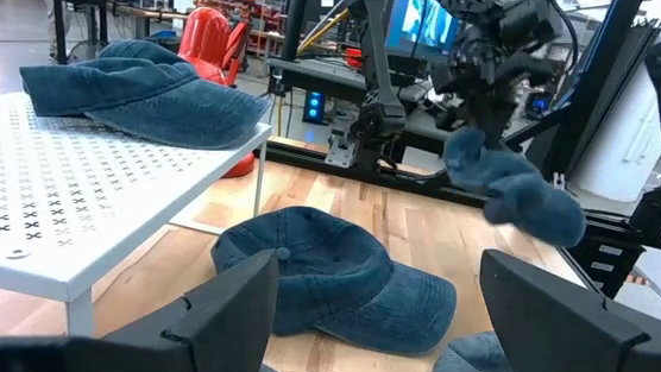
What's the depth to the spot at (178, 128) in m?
0.338
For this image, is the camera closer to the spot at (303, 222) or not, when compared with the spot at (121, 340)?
no
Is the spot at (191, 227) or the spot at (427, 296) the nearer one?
spot at (427, 296)
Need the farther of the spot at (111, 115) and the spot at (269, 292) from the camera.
spot at (111, 115)
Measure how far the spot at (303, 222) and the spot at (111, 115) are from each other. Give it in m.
0.242
